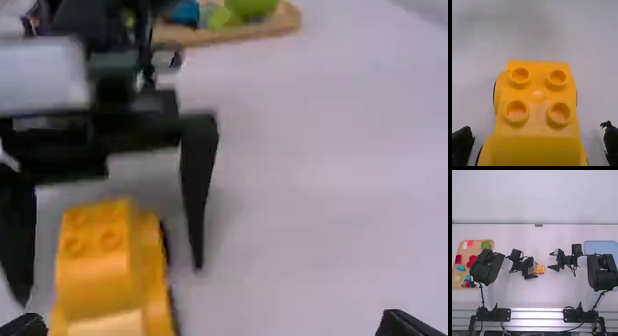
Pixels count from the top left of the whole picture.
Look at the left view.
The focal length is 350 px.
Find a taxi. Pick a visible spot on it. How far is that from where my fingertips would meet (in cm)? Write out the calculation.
Where the fingertips would meet: at (213, 331), depth ~ 9.5 cm
Taxi: at (106, 293), depth ~ 15.0 cm
Ahead = object depth - fingertip depth = 15.0 - 9.5 = 5.5 cm
Right of the fingertips ~ -4.5 cm
Down from the fingertips ~ 0.4 cm
Distance = sqrt(ahead**2 + right**2 + down**2) = sqrt(5.5**2 + (-4.5)**2 + 0.4**2) = 7.1 cm
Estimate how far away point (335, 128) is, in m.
0.306
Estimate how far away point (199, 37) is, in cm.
45.3
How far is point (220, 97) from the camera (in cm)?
35.5
